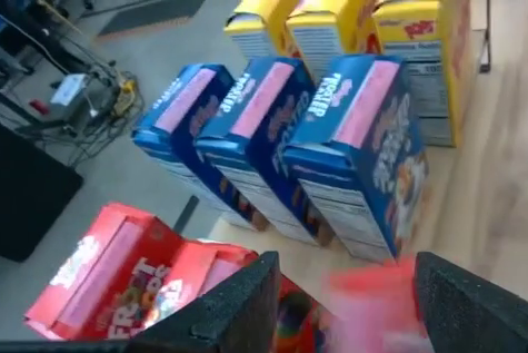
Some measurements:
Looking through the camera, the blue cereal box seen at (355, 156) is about 6.2 inches away.
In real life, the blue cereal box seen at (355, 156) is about 4.9 inches long.
